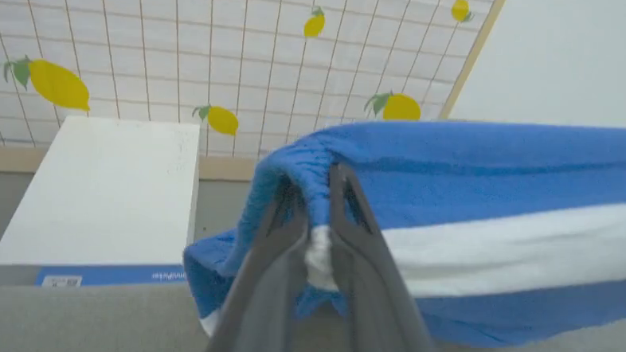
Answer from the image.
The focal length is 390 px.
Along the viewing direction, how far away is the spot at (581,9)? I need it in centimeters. The camera is 85.7 cm from the spot at (581,9).
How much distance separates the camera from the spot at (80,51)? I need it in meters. About 0.567 m from the camera.
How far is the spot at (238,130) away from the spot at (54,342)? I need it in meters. approx 0.540 m
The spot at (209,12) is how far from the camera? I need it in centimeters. The depth is 55.7 cm.
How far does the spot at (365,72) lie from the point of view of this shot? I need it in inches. Maybe 26.5 in.
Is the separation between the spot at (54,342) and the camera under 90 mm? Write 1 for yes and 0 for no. 0
